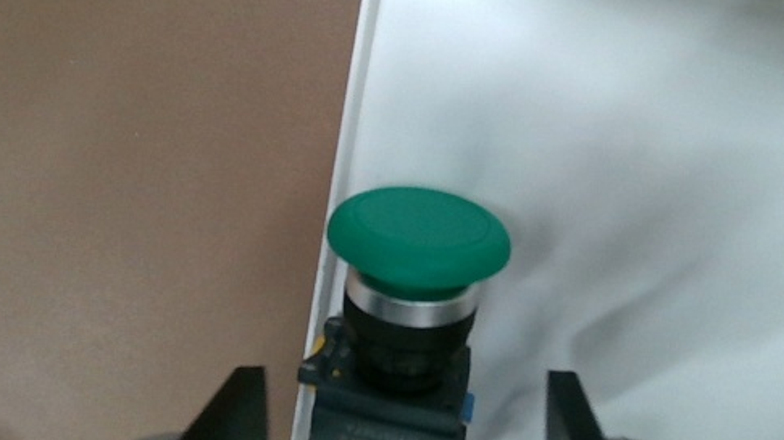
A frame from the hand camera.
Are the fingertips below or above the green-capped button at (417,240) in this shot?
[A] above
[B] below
[B]
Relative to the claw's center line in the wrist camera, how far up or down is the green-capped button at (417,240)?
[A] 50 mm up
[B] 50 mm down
[A]
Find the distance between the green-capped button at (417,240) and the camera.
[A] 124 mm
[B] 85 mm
[A]
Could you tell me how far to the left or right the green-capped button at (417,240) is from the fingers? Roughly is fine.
4 mm right
